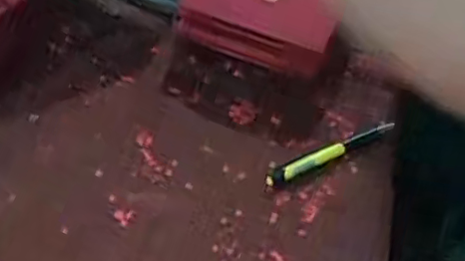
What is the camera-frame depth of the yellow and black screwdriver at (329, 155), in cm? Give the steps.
Edge pixels: (265, 183), (393, 122)
True size across the line of sight ≈ 12.1 cm
Size in the image = sqrt((393 - 265)^2 + (183 - 122)^2) = 142 px
Focal length ≈ 600 px
Depth = focal length * true size / size in the image = 600 * 12.1 / 142 = 51.1 cm
